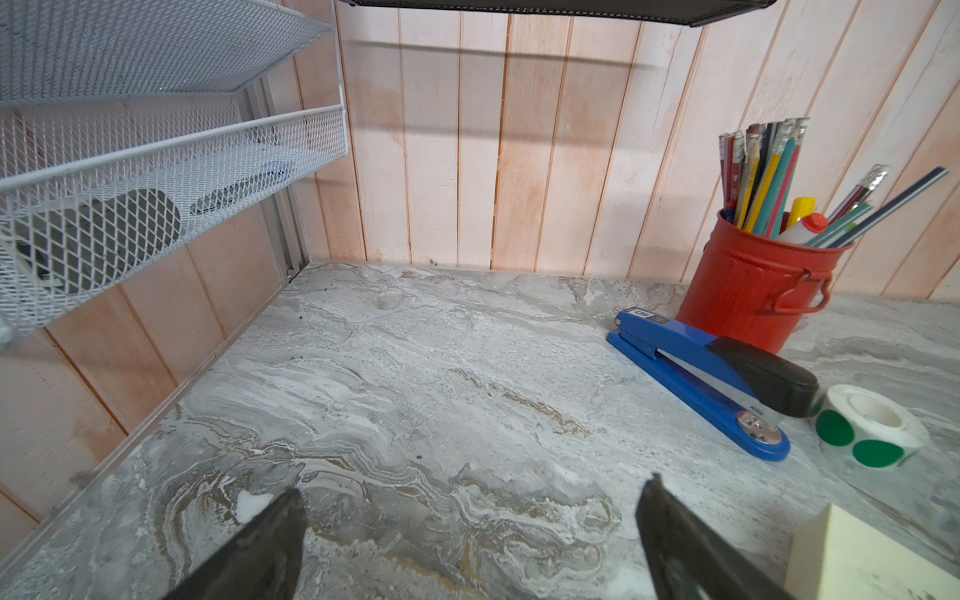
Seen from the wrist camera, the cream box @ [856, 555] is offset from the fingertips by 0.188 meters right.
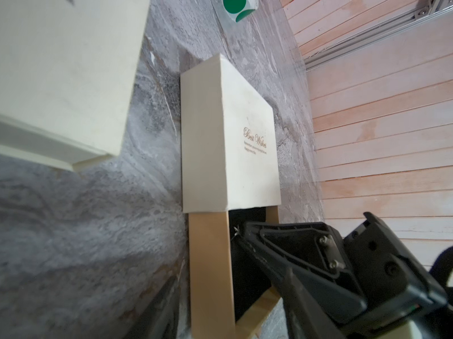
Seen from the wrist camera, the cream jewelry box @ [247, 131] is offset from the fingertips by 0.011 meters right.
